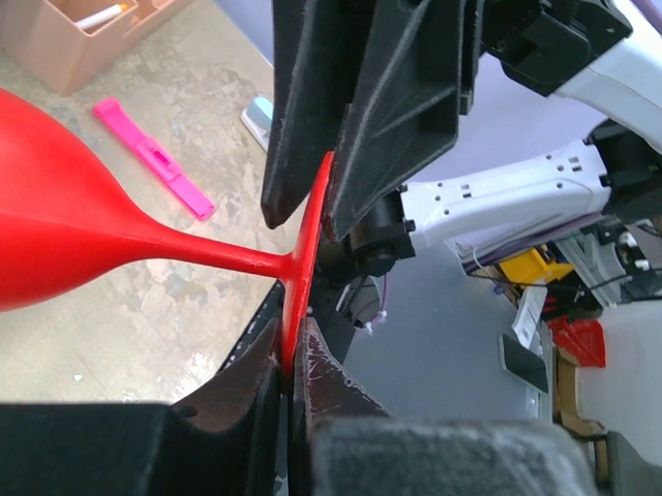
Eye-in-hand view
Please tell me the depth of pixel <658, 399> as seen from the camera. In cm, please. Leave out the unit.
240.8
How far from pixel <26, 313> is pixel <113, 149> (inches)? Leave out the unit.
7.5
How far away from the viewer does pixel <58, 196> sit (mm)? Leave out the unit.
118
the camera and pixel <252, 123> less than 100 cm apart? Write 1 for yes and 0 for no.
1
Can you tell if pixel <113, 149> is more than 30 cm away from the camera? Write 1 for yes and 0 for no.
1
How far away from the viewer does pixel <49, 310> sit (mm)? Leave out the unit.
356
